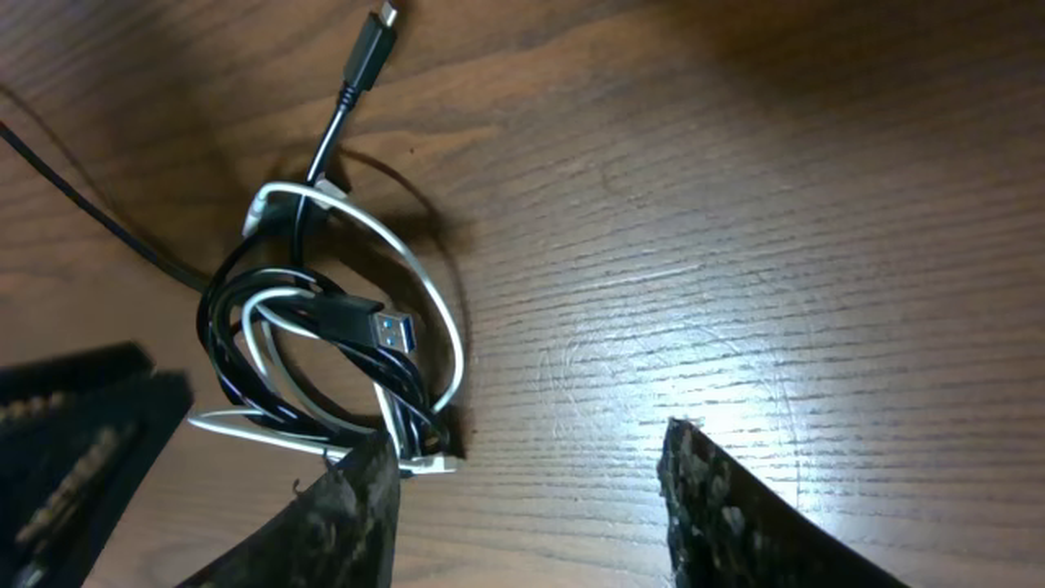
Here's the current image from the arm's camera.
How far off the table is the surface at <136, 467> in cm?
Its height is 7.9 cm.
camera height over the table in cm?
It's 16.2 cm up.
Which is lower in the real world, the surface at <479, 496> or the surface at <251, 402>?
The surface at <479, 496> is lower.
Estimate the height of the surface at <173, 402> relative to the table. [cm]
Its height is 6.1 cm.
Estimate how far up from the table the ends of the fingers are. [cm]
I'd estimate 9.2 cm.
